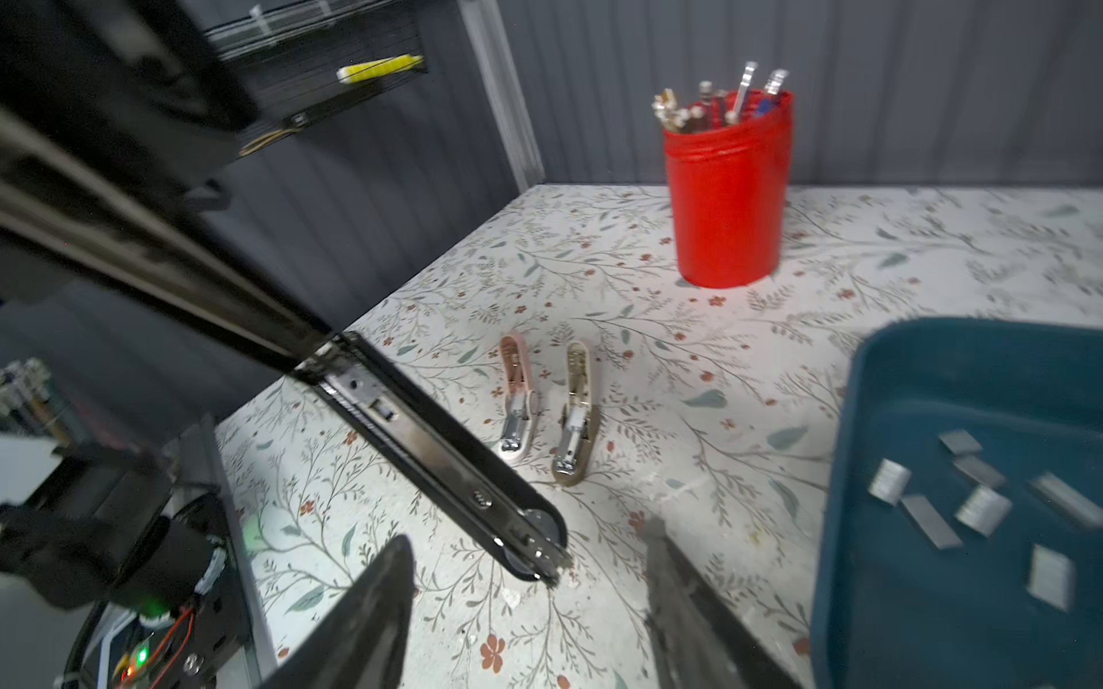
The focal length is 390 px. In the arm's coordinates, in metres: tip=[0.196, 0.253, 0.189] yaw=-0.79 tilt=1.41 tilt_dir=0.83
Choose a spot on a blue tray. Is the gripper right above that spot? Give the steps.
Blue tray: at (925, 618)
Where the gripper would land: below the image
Gap right in the image ≈ 0.149 m
Gap up in the image ≈ 0.027 m
Image right, in the arm's axes = (cos(yaw), sin(yaw)) = (cos(-0.79), sin(-0.79)) = (0.704, -0.710)
Image up, in the arm's axes = (-sin(yaw), cos(yaw)) = (0.710, 0.704)
Move = gap right * image right + gap up * image up = 0.149 * (0.704, -0.710) + 0.027 * (0.710, 0.704) = (0.124, -0.087) m
Target = tip + move = (0.196, 0.253) + (0.124, -0.087) = (0.320, 0.166) m
Length of the move = sqrt(0.124^2 + (-0.087)^2) = 0.151 m
Lined up (within 0.02 m)? 0.151 >= 0.02, so no
